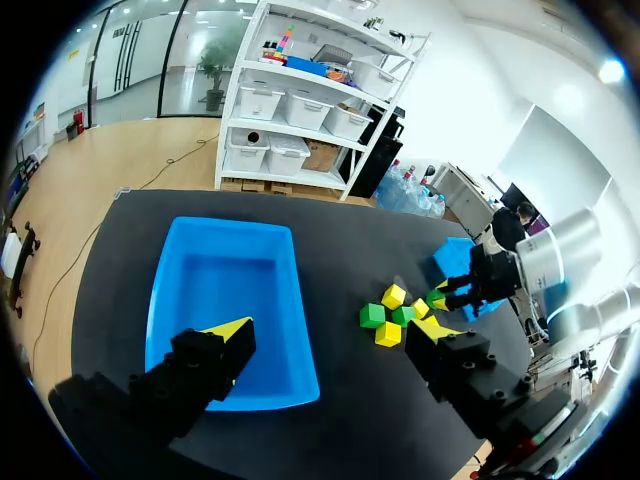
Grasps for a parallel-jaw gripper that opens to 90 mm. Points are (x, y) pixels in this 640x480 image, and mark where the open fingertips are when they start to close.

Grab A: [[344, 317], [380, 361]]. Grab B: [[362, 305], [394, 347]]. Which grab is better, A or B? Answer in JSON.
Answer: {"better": "B", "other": "misses"}

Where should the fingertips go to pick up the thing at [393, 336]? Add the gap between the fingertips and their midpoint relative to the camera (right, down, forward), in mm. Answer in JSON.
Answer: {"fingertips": [[361, 306], [393, 348]], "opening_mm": 90, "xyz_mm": [77, 135, 316]}

